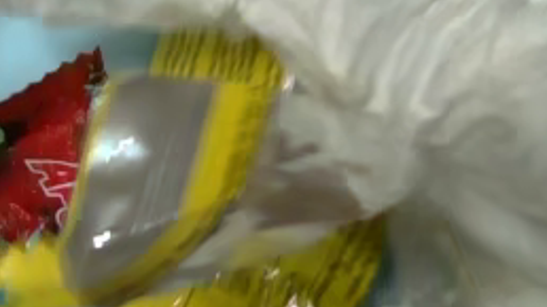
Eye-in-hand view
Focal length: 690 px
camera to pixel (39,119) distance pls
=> roughly 11.7 cm
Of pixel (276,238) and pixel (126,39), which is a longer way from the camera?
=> pixel (126,39)
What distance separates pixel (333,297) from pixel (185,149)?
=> roughly 3.3 cm
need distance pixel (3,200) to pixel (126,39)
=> roughly 4.2 cm
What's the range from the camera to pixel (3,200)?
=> roughly 11.4 cm
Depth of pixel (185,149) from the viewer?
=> roughly 9.5 cm
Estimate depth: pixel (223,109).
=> roughly 9.5 cm
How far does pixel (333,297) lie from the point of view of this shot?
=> roughly 10.6 cm
